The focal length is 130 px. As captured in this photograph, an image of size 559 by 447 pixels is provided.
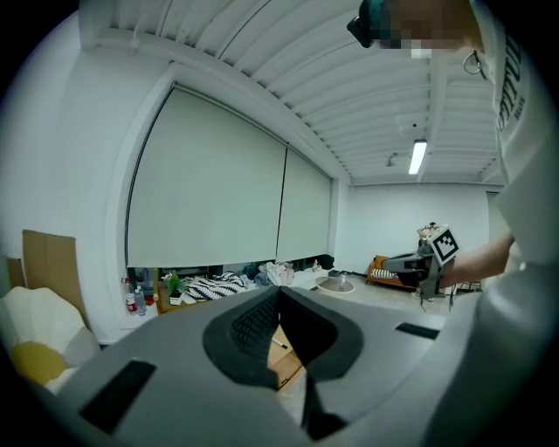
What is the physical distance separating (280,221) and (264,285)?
95.1cm

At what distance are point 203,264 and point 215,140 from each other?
4.284ft

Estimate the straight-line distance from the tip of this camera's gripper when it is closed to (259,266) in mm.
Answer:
1870

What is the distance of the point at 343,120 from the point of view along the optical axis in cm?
159.2

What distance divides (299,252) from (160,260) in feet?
6.626

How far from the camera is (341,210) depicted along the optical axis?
3.219 meters

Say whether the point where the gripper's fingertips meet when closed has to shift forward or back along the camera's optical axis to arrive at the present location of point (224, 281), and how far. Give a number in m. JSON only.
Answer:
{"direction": "forward", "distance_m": 0.892}

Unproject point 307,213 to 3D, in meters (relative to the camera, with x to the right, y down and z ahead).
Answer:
(0.549, -0.195, 2.443)

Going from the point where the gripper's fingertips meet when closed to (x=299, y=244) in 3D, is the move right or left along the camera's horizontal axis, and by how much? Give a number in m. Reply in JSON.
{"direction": "right", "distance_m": 0.373}

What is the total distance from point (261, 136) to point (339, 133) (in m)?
1.361

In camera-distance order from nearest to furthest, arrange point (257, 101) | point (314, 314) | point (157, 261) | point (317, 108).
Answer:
1. point (314, 314)
2. point (157, 261)
3. point (257, 101)
4. point (317, 108)

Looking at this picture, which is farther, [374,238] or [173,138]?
[374,238]

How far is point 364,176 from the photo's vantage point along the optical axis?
11.039 feet

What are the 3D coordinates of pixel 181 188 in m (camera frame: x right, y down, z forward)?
(-0.879, -0.326, 1.027)

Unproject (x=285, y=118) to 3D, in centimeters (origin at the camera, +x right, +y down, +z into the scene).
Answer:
(10.0, -143.1, 150.7)

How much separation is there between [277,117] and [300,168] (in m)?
0.973

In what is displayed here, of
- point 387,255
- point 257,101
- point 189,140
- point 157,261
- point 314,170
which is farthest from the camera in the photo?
point 387,255

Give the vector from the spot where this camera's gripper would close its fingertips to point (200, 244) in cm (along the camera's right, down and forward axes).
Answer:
(-76.8, 14.6, 107.5)

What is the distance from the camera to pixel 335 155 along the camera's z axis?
2.611 metres

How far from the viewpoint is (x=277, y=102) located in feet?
4.506

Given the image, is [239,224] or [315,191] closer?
[239,224]

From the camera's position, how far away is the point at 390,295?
2082mm

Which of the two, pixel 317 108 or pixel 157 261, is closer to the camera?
pixel 157 261

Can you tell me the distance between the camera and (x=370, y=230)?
3.312 meters

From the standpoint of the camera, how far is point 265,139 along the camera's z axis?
1645mm

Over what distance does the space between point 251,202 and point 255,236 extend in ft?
1.378

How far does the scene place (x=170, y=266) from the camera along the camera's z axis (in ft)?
3.230
